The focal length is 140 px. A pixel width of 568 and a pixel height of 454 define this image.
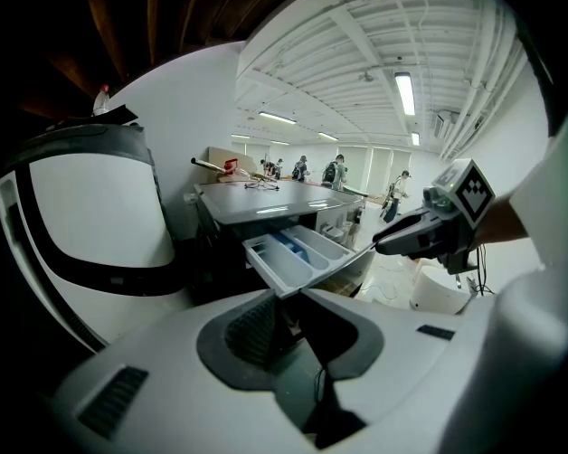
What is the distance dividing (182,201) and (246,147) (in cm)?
581.8

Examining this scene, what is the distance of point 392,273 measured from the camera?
1.673 m

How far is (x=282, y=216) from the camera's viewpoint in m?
0.254

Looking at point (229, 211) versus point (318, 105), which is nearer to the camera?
point (229, 211)

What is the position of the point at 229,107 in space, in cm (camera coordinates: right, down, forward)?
(-61.4, -133.1, 115.4)

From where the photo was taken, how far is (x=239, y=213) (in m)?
0.248

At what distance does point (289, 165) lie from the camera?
232.57 inches

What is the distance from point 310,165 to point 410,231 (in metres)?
6.266

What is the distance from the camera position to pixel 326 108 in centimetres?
272.8

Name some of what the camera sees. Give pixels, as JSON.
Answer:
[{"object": "white beamed ceiling", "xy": [357, 48]}]

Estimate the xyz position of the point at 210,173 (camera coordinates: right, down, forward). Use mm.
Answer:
(-799, -581, 1311)

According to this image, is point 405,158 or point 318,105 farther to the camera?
point 405,158

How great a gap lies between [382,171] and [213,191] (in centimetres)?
664.8

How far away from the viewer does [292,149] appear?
5.694 meters

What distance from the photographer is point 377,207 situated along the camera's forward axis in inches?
118.36

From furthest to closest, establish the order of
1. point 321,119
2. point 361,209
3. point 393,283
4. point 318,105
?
point 321,119 > point 318,105 > point 393,283 > point 361,209

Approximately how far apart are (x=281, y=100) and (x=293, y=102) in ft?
0.953

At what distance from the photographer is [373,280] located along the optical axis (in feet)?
5.154
